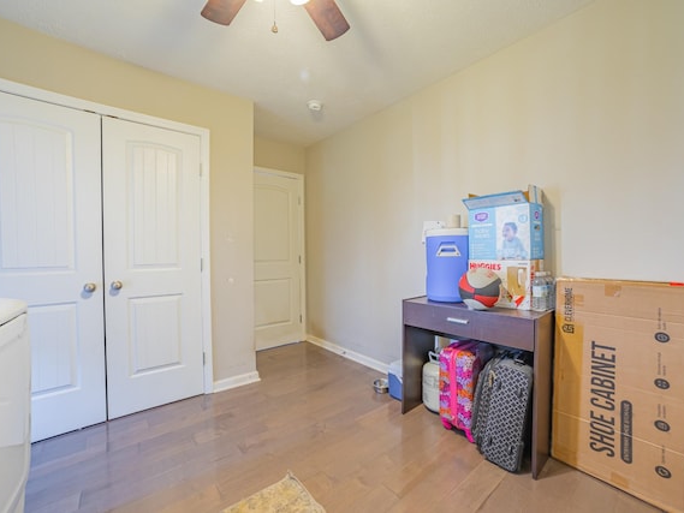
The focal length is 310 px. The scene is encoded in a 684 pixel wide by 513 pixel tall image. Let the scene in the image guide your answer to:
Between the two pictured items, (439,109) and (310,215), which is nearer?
(439,109)

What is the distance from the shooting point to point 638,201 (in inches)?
58.0

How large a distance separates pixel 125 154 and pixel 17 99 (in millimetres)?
545

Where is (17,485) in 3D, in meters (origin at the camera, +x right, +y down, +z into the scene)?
(-1.03, 0.73, 1.02)

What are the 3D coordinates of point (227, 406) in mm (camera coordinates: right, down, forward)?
(-834, 1109, 2294)

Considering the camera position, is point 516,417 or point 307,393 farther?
point 307,393

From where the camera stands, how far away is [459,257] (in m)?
1.98

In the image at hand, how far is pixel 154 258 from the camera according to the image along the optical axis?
2.30m

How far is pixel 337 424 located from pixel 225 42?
8.35 feet

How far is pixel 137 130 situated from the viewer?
87.3 inches

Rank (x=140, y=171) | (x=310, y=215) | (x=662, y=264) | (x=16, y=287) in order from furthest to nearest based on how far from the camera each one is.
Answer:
(x=310, y=215) > (x=140, y=171) > (x=16, y=287) > (x=662, y=264)

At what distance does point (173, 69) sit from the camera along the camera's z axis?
226 cm

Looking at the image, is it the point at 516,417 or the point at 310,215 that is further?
the point at 310,215

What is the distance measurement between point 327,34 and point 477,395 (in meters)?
2.08

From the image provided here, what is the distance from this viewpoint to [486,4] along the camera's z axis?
1607 mm

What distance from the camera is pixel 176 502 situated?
142 cm

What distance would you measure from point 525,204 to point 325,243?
2283mm

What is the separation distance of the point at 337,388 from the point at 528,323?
5.29 feet

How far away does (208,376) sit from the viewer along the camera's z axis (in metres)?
2.51

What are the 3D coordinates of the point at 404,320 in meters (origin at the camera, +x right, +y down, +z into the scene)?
(0.44, 0.44, 2.12)

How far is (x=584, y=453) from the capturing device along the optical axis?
1.47 m

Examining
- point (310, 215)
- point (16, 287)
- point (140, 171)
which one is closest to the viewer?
point (16, 287)

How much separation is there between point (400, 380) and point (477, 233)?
1194 millimetres
